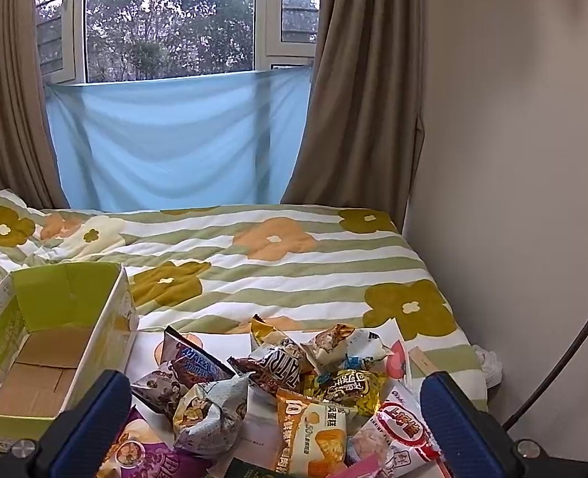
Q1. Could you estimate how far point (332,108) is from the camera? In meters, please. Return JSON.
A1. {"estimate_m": 1.46}

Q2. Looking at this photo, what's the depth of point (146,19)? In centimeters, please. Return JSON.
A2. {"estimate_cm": 135}

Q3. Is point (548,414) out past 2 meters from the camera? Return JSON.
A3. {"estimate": false}

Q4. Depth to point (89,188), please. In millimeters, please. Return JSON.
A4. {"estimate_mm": 1569}

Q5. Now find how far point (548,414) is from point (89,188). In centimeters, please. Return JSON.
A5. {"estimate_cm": 210}

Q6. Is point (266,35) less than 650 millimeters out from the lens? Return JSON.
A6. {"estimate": false}

